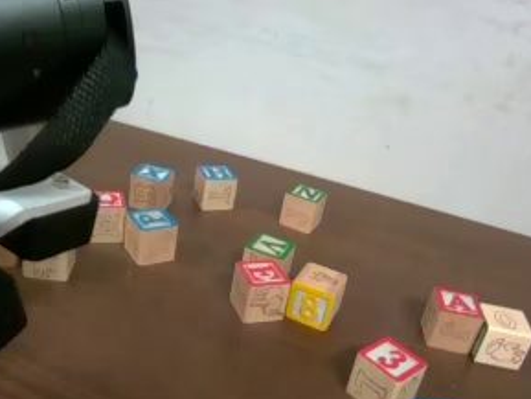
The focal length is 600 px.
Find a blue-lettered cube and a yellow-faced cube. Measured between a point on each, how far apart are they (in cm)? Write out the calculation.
Blue-lettered cube: at (151, 225), depth ≈ 43.7 cm
Yellow-faced cube: at (320, 285), depth ≈ 40.0 cm
Difference across the image ≈ 12.5 cm
Depth difference = 43.7 − 40.0 = 3.7 cm
Total distance = √(difference across the image² + depth difference²) = √(12.5² + 3.7²) = 13.0 cm
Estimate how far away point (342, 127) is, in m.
0.608
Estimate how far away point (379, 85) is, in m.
0.578
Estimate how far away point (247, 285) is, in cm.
39.5
